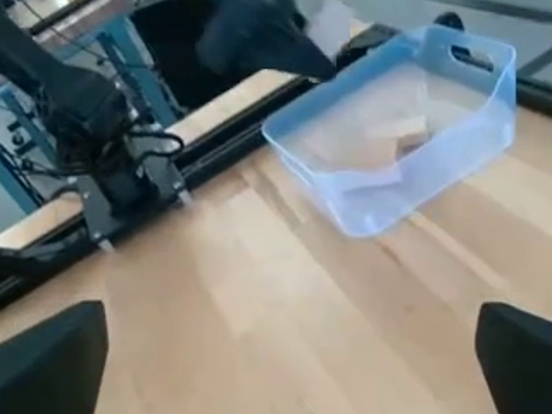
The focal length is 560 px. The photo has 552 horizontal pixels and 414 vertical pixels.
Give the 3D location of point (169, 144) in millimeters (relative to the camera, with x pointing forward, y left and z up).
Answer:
(718, 138, 81)

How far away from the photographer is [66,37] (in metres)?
1.727

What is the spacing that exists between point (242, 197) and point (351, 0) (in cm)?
280.3

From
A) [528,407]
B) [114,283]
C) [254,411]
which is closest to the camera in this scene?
[528,407]

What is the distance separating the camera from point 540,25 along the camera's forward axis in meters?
2.237

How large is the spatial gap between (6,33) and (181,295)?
316mm

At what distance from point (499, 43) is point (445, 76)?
0.120m

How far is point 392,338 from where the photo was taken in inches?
15.58

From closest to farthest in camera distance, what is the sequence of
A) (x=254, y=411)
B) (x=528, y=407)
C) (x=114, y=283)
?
(x=528, y=407) → (x=254, y=411) → (x=114, y=283)

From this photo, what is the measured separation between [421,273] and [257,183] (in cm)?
23.6

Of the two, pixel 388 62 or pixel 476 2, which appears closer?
pixel 388 62

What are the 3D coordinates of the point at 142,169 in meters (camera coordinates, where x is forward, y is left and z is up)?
(0.644, 0.157, 0.043)

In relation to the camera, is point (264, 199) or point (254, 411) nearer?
point (254, 411)

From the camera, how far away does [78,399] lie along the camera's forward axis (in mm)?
95

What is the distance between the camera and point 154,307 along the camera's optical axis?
521 millimetres

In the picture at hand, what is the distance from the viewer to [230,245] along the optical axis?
0.547m

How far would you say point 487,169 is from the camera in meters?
0.490

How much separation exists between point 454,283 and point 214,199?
0.294 meters

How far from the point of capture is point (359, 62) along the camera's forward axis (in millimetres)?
614

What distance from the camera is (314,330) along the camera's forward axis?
427 mm

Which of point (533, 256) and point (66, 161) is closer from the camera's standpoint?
point (533, 256)

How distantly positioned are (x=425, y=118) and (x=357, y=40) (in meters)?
0.220

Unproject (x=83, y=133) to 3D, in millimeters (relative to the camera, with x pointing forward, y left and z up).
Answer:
(579, 203, 77)
